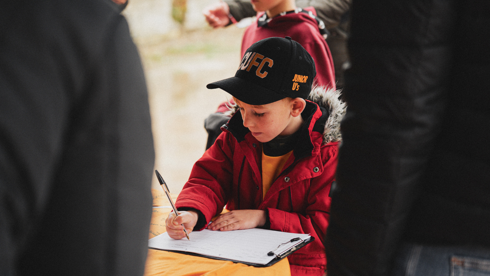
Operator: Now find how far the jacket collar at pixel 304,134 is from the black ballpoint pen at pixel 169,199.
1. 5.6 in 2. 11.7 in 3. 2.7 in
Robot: 2. 11.7 in
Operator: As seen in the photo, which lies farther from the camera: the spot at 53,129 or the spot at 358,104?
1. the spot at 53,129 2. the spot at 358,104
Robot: 2. the spot at 358,104
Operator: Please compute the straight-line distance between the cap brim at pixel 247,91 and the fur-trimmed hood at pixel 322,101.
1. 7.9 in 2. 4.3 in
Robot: 1. 7.9 in
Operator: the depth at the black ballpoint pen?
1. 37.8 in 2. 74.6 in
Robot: 1. 37.8 in
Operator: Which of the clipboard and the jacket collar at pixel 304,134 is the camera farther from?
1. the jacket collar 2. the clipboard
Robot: 1. the jacket collar
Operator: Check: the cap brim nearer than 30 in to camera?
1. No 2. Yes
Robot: 1. No
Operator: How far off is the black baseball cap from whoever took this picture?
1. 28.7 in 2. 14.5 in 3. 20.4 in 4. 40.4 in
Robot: 4. 40.4 in
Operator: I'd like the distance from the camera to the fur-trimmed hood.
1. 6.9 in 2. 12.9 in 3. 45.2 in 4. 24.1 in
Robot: 3. 45.2 in
